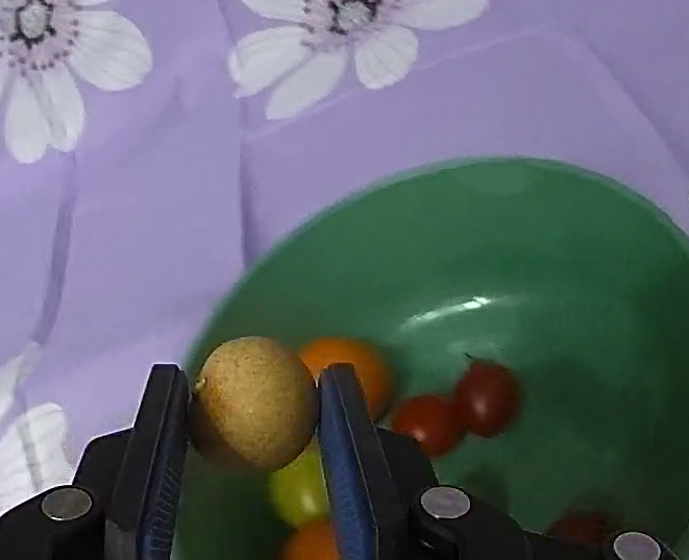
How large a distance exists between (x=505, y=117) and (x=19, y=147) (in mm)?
449

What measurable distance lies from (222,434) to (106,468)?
0.025 metres

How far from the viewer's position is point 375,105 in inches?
17.31

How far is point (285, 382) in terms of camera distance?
0.115 m

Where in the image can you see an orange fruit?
(358,358)

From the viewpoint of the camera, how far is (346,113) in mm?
446

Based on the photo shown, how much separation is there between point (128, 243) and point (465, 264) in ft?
0.860

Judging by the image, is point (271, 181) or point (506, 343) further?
point (271, 181)

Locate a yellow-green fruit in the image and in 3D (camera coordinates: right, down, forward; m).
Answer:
[298, 490], at (-0.017, 0.085, 0.250)

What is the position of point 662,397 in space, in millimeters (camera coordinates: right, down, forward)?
(128, 49, 234)

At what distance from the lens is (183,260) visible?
1.295 ft

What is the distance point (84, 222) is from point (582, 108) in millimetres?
383

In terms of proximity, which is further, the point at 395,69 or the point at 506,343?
the point at 395,69

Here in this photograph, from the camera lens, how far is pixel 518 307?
28.6cm

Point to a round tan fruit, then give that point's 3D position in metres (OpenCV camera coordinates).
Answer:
(253, 402), at (-0.016, 0.022, 0.111)

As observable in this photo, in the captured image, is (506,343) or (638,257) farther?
(506,343)

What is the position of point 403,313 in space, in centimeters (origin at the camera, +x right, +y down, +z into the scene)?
(2.8, 1.6, 30.0)

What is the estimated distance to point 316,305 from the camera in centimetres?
28.7

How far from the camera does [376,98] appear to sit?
1.459 ft

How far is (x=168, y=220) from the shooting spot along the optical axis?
1.437 ft
